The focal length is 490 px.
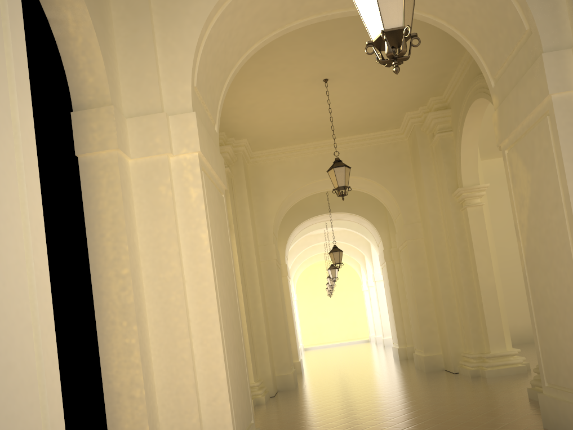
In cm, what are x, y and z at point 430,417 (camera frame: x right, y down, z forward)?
(220, 307, 716)

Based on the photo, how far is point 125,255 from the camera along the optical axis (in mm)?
4714

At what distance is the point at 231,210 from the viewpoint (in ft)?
39.8

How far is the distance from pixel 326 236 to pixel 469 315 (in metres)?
16.3

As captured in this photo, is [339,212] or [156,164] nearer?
[156,164]

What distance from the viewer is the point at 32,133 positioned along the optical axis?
2.04 m

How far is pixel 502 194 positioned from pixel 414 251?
6569mm

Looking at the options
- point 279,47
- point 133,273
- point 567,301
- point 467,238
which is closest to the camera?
point 133,273

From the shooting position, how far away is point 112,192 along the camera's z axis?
4858 mm

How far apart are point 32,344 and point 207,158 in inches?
159

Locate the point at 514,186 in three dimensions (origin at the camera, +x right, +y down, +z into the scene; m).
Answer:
(2.80, -0.34, 6.21)

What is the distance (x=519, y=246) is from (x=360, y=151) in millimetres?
8189

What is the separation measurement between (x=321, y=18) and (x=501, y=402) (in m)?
6.31

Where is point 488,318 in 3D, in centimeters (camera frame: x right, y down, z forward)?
(451, 230, 1080)

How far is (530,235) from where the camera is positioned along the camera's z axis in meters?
5.85

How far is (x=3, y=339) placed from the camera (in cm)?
156

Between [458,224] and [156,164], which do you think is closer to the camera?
[156,164]

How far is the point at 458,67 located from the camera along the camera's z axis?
11.0 m

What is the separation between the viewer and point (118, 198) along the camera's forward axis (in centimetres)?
484

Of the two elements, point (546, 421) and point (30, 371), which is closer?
point (30, 371)

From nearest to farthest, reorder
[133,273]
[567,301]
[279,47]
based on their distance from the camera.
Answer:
[133,273] < [567,301] < [279,47]

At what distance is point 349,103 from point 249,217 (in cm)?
367

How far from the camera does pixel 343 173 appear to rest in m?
10.1
